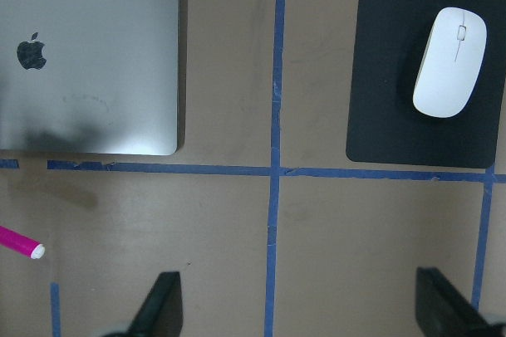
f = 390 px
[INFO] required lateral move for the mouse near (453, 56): right
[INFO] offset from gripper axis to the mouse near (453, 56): right by 175 mm / up by 115 mm
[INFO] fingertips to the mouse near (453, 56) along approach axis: 246 mm
